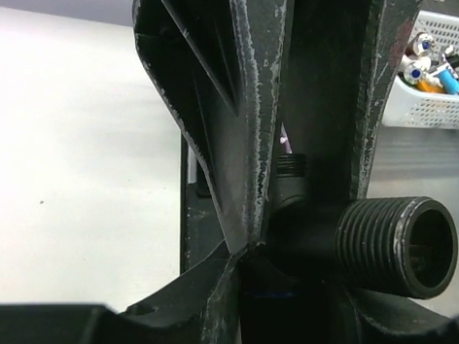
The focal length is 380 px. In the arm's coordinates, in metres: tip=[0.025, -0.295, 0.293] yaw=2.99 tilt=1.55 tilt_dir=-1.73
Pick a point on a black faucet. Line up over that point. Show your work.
Black faucet: pixel (353, 245)
Spot straight below the gripper: (282, 240)
Gap right in the image ≈ 0.001 m
Gap up in the image ≈ -0.037 m
Image right, in the arm's axes = (cos(yaw), sin(yaw)) = (cos(2.99), sin(2.99)) = (-0.989, 0.151)
Image up, in the arm's axes = (-sin(yaw), cos(yaw)) = (-0.151, -0.989)
Move = gap right × image right + gap up × image up = 0.001 × (-0.989, 0.151) + (-0.037) × (-0.151, -0.989) = (0.005, 0.037) m
New position = tip + move = (0.025, -0.295) + (0.005, 0.037) = (0.030, -0.258) m
Distance to move = √(0.005² + 0.037²) = 0.037 m
Lined up already (within 0.02 m)? 0.037 ≥ 0.02, so no
